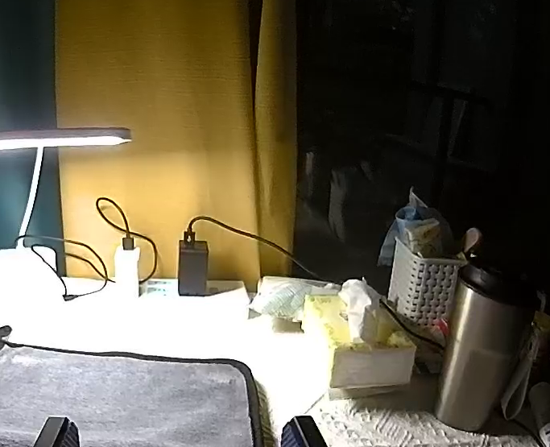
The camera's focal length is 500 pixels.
Pick the nearer of point 432,77 and point 239,101. Reply in plain English.
Point 239,101 is nearer the lens.
Pick the nearer of point 203,360 and point 179,279. Reply in plain English.
Point 203,360 is nearer the lens.
Pick the nearer of point 415,400 and point 211,93. Reply in plain English.
Point 415,400 is nearer the lens.
Range to point 150,355? Roughly is fine. Reply in plain English.
Approximately 529 mm.
How much distance lies between point 432,77 and point 211,93, point to point? Roughly is fine. Reply in plain English.
333 mm or so.
